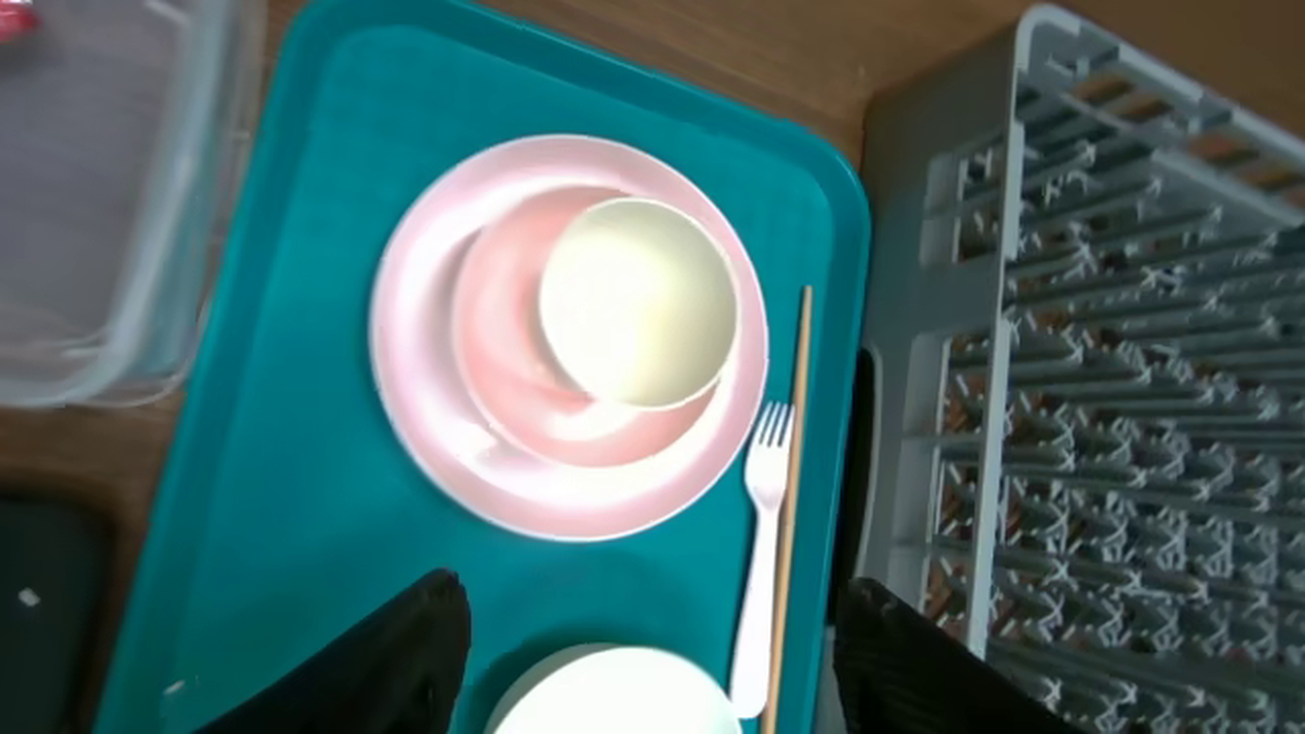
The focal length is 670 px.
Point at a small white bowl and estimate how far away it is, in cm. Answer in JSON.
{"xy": [637, 298], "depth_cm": 25.9}
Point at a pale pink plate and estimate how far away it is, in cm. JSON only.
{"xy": [441, 388], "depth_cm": 29.1}
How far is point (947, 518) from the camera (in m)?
0.313
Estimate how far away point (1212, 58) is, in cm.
54.0
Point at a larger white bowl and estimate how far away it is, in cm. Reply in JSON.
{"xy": [612, 700], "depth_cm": 27.0}
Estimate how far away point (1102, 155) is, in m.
0.412
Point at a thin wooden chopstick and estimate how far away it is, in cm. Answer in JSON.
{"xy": [796, 449], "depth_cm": 35.8}
